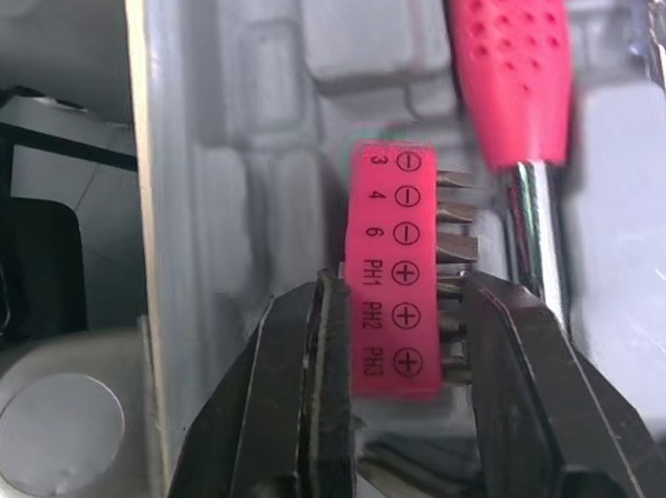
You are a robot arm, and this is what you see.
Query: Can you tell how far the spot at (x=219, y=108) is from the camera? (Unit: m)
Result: Estimated at 0.118 m.
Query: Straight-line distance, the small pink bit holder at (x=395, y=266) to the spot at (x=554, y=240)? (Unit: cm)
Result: Straight line: 3.2 cm.
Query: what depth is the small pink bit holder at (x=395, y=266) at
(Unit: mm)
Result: Its depth is about 99 mm.
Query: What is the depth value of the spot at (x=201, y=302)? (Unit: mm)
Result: About 113 mm from the camera.
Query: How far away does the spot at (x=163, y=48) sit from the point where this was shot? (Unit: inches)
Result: It's about 5.0 in away.
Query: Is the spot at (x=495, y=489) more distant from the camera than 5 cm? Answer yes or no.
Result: Yes.
